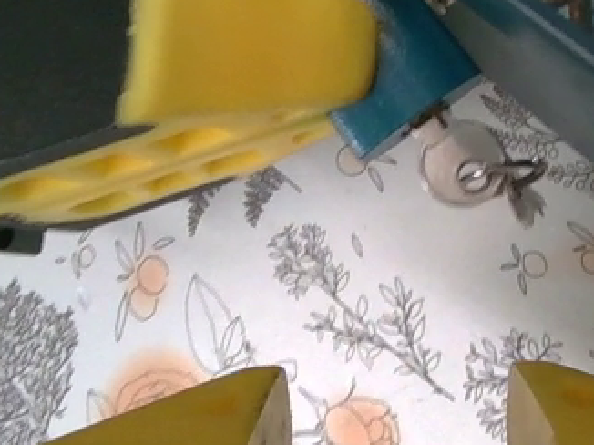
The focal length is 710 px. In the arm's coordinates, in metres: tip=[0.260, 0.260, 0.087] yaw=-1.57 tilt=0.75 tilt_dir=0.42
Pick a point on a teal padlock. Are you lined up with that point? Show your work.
Teal padlock: pixel (412, 82)
Spot straight below the gripper: (511, 354)
Error right in the image ≈ 0.000 m
Error up in the image ≈ 0.045 m
Image right, in the arm's axes = (cos(yaw), sin(yaw)) = (cos(-1.57), sin(-1.57)) = (0.001, -1.000)
Image up, in the arm's axes = (-sin(yaw), cos(yaw)) = (1.000, 0.001)
Move = error right · image right + error up · image up = 0.000 · (0.001, -1.000) + 0.045 · (1.000, 0.001) = (0.045, 0.000) m
Target = tip + move = (0.260, 0.260) + (0.045, 0.000) = (0.305, 0.260) m
Length of the move = √(0.045² + 0.000²) = 0.045 m
Lined up (within 0.02 m)? 0.045 ≥ 0.02, so no
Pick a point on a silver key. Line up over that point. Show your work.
Silver key: pixel (452, 166)
Spot straight below the gripper: (511, 354)
Error right in the image ≈ -0.012 m
Error up in the image ≈ 0.044 m
Image right, in the arm's axes = (cos(yaw), sin(yaw)) = (cos(-1.57), sin(-1.57)) = (0.001, -1.000)
Image up, in the arm's axes = (-sin(yaw), cos(yaw)) = (1.000, 0.001)
Move = error right · image right + error up · image up = -0.012 · (0.001, -1.000) + 0.044 · (1.000, 0.001) = (0.044, 0.012) m
Target = tip + move = (0.260, 0.260) + (0.044, 0.012) = (0.304, 0.272) m
Length of the move = √(0.044² + 0.012²) = 0.046 m
Already lined up (within 0.02 m)? 0.046 ≥ 0.02, so no
